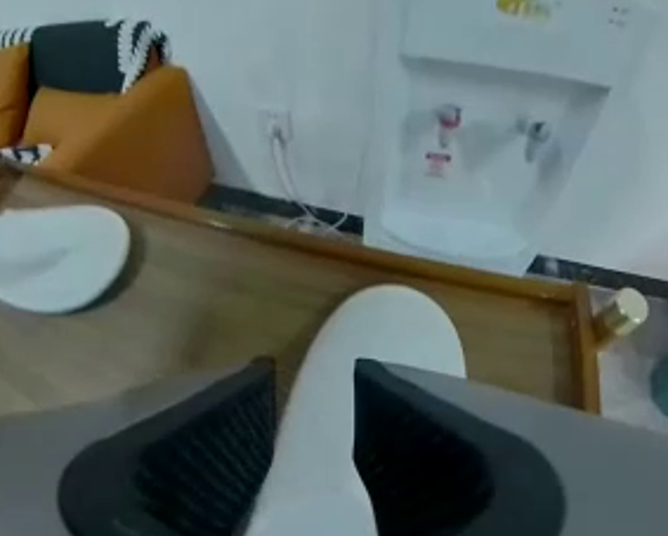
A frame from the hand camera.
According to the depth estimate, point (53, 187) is 33.1 cm from the camera.
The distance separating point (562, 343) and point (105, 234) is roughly 38.0 cm.
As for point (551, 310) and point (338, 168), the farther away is point (338, 168).
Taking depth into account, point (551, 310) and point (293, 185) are 85.7 cm apart.
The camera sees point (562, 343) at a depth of 24.2 cm.
